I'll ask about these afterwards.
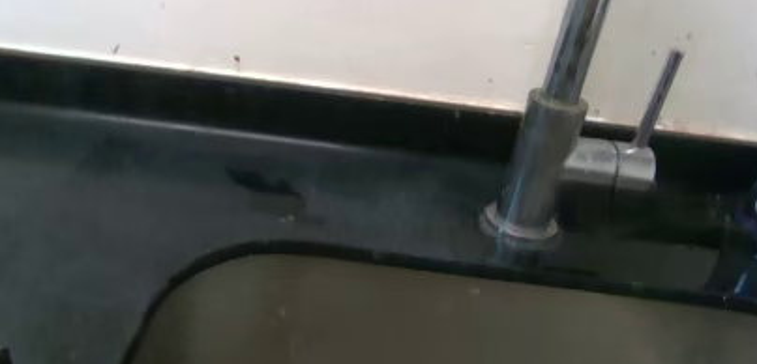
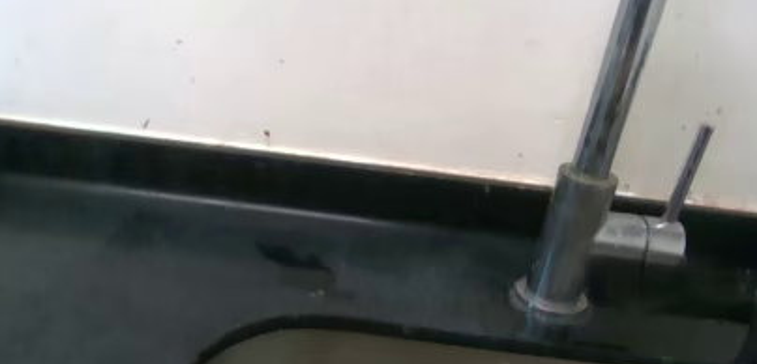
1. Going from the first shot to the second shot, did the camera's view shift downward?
no
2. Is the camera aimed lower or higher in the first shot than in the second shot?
lower
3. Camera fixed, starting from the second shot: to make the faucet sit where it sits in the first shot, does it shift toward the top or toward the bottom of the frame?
toward the top
